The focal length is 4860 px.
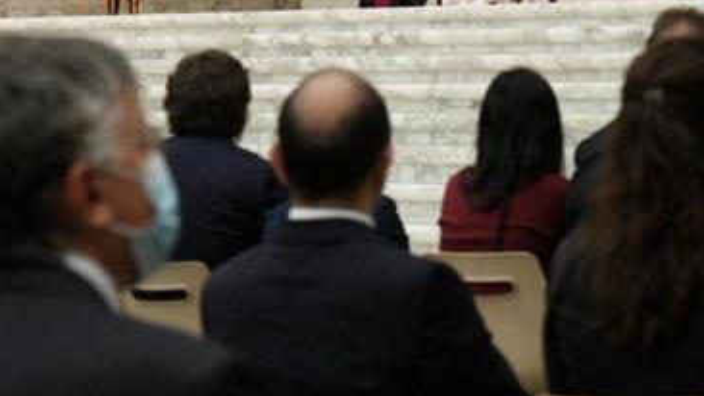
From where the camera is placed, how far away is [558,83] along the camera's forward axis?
20291mm

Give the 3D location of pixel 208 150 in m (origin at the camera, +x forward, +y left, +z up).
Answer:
(10.36, 0.31, 0.10)

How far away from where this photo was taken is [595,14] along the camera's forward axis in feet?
67.2

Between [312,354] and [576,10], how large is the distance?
14170mm

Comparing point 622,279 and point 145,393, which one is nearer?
point 145,393

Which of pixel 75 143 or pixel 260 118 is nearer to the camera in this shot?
pixel 75 143

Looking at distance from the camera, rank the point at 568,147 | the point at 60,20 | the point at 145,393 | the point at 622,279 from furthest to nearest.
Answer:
1. the point at 60,20
2. the point at 568,147
3. the point at 622,279
4. the point at 145,393

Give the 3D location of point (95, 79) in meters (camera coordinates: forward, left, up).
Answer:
(3.91, 0.21, 0.10)

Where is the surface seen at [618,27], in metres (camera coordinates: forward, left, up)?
(20.37, -1.12, 0.71)

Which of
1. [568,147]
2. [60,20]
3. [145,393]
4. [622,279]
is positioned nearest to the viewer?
[145,393]

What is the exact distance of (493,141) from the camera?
377 inches

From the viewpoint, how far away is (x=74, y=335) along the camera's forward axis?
374cm

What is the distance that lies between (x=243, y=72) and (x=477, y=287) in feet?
5.18

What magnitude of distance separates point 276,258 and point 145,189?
8.90 feet

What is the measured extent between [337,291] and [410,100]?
14336 millimetres

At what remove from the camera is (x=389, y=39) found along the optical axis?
71.6 ft

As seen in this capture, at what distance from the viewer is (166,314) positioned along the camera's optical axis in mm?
9504

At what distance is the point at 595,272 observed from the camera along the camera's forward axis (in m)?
6.51

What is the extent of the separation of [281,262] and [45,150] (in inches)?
109

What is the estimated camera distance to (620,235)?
21.2 feet

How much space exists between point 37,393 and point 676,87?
10.9 ft

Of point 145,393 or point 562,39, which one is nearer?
point 145,393

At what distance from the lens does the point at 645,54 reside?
7317 mm
